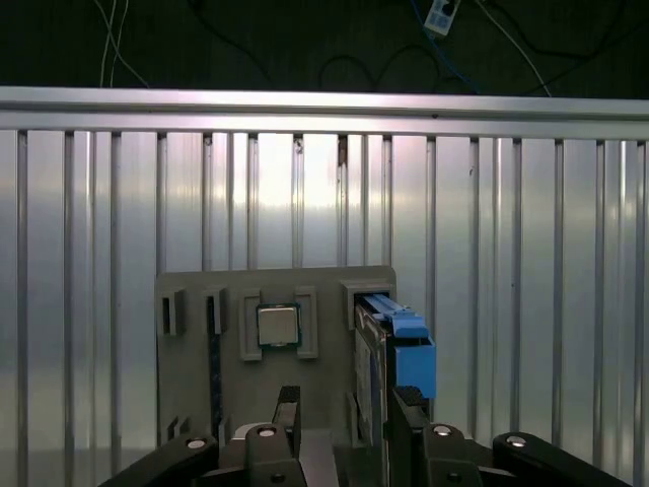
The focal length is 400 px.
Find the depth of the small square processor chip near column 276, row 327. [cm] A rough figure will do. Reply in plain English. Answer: The camera is separated from the small square processor chip near column 276, row 327 by 34 centimeters.
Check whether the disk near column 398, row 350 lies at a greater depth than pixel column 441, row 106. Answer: No.
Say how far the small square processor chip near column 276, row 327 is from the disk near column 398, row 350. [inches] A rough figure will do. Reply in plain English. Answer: The segment joining the small square processor chip near column 276, row 327 and the disk near column 398, row 350 has a length of 6 inches.
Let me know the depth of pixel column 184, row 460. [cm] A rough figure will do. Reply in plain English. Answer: Measured from the camera, pixel column 184, row 460 is 10 centimeters away.
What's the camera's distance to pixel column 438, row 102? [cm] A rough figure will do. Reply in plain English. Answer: Pixel column 438, row 102 is at a depth of 36 centimeters.
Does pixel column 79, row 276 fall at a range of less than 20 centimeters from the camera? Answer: No.
